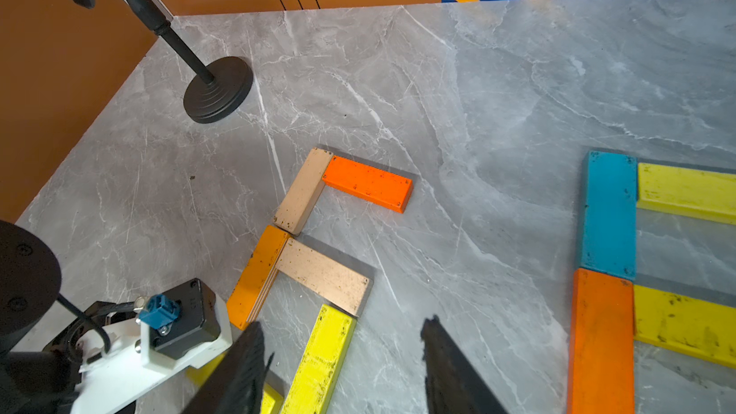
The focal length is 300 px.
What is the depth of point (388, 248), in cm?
27.1
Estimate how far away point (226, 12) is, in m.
0.598
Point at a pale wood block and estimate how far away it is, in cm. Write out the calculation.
Position in the image: (298, 203)
Edges: (284, 229), (325, 150)
Size in pixels = sqrt((325 - 284)^2 + (229 - 150)^2) = 89 px
True size: about 8.8 cm
Distance from the camera = focal length * true size / size in pixels = 300 * 8.8 / 89 = 29.7 cm
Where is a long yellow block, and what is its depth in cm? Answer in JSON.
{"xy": [700, 196], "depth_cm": 20.4}
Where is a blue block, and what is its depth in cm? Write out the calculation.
Position in the image: (608, 246)
Edges: (606, 273), (615, 153)
Size in pixels = sqrt((615 - 606)^2 + (273 - 153)^2) = 120 px
True size: about 8.8 cm
Distance from the camera = focal length * true size / size in pixels = 300 * 8.8 / 120 = 22.0 cm
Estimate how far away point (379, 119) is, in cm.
34.2
